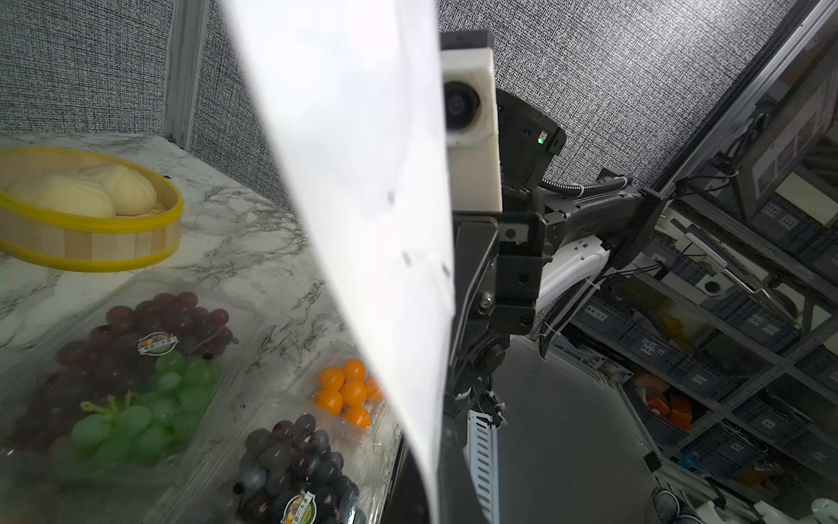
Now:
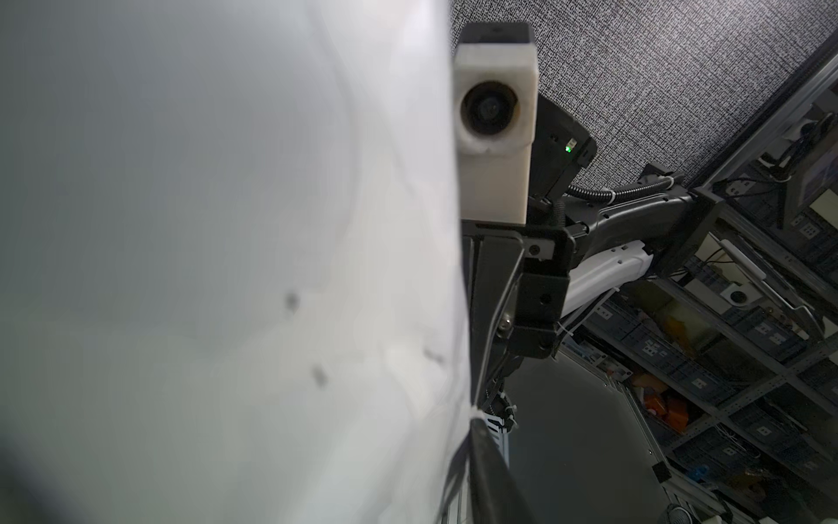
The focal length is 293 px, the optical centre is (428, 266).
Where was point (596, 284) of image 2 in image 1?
[567, 277]
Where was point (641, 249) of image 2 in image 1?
[599, 246]
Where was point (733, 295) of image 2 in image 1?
[707, 285]
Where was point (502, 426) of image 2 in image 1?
[490, 422]
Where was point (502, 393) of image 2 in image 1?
[490, 392]
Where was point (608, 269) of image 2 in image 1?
[574, 265]
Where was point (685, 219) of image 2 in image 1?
[636, 215]
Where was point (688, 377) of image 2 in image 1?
[688, 373]
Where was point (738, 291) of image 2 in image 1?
[711, 282]
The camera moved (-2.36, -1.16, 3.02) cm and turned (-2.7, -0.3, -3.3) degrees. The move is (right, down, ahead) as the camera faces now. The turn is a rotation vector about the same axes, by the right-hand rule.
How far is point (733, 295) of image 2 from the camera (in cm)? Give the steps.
Same point in image 1: (707, 285)
Lens distortion: small
Corrected for the turn = (707, 285) rotated by (2.7, 0.3, 3.3) degrees = (708, 287)
Disparity in x = 708 - 733 = -25 px
Pixels from centre = 708 - 428 = 280 px
Depth = (focal length * move right - pixels from centre * move ahead) / disparity = (293 * (-2.36) - 280 * 3.02) / (-25) = (-691.48 - 845.6) / (-25) = -1537.08 / (-25) = 61.5 cm
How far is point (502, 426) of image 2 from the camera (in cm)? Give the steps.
Same point in image 1: (490, 422)
Lens distortion: small, but non-square pixels can throw off triangulation
Depth: about 43.6 cm
